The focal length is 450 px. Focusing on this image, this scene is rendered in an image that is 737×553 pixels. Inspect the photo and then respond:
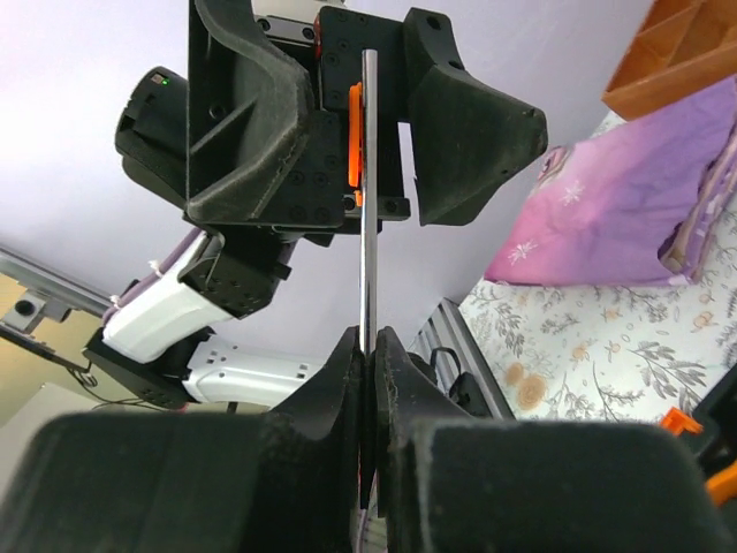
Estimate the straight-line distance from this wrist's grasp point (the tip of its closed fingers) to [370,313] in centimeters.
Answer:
2.6

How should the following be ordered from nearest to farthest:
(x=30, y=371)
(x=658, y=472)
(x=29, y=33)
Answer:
1. (x=658, y=472)
2. (x=29, y=33)
3. (x=30, y=371)

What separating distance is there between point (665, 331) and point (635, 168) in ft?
0.629

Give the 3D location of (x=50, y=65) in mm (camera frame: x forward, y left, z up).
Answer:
(581, 420, 282)

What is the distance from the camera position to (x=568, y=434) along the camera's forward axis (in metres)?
0.033

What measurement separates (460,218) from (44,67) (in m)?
0.662

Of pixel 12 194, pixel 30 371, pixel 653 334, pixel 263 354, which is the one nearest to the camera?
pixel 653 334

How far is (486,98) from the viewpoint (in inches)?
5.66

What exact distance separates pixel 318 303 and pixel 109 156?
376mm

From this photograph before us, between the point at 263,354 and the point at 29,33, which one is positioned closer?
the point at 263,354

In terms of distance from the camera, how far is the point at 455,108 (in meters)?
0.162

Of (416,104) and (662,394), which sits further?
(662,394)

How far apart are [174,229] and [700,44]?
0.704m

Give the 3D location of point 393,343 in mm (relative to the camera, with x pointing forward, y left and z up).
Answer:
(125, -6, -17)

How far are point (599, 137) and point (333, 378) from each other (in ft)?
1.855

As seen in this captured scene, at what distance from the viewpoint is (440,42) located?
19.6 cm

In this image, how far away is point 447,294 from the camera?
76.6 centimetres

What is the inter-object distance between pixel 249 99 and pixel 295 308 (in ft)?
2.080

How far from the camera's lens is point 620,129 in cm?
52.0

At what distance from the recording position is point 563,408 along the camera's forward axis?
0.419 m

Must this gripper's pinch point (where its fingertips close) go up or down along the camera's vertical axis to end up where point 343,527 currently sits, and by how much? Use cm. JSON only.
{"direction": "down", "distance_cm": 1.8}

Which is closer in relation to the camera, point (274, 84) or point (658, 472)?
point (658, 472)

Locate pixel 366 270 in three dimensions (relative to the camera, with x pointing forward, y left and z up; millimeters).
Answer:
(124, 2, 3)

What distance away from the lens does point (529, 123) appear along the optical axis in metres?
0.127

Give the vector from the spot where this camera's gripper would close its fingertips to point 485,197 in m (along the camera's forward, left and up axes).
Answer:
(0.011, -0.041, 0.048)

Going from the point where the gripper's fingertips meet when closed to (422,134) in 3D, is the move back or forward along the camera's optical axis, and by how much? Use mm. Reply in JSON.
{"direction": "forward", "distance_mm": 37}

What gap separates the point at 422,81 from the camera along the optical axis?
7.34 inches
